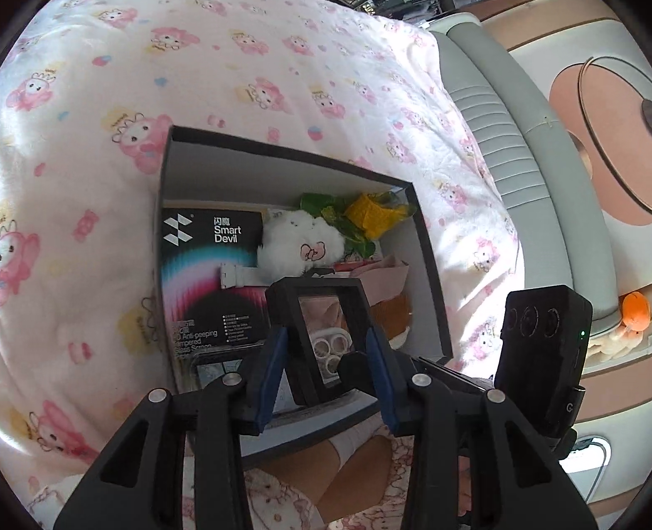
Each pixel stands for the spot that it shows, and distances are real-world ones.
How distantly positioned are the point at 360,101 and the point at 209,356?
1.871ft

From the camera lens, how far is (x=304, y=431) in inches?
6.38

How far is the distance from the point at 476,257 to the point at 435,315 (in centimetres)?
27.5

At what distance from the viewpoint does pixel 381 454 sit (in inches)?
10.28

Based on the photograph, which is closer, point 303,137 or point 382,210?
point 382,210

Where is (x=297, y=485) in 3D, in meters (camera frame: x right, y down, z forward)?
(-0.028, 0.217, 0.181)

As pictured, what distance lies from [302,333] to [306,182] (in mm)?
175

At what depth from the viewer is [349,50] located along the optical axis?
57.3 cm

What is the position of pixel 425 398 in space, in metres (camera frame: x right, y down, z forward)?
(0.032, 0.042, 0.069)

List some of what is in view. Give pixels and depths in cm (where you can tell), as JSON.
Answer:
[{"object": "orange toy", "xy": [636, 309]}, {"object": "pink cartoon bedspread", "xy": [284, 79], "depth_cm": 36.2}, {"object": "Smart Devil package", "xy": [210, 261], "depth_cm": 19.8}, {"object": "black square frame case", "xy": [284, 311], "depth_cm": 13.6}, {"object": "black box", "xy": [430, 265], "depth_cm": 30.0}]

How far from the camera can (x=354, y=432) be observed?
280mm

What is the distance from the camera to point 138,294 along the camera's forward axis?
0.582 ft

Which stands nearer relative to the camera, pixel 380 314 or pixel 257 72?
pixel 380 314

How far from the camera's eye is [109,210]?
167mm

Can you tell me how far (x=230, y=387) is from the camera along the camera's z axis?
0.245 ft

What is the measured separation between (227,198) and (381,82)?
0.607m

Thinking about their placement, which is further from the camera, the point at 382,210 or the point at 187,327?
the point at 382,210

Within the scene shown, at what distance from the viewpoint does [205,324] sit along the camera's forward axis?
18.4 centimetres
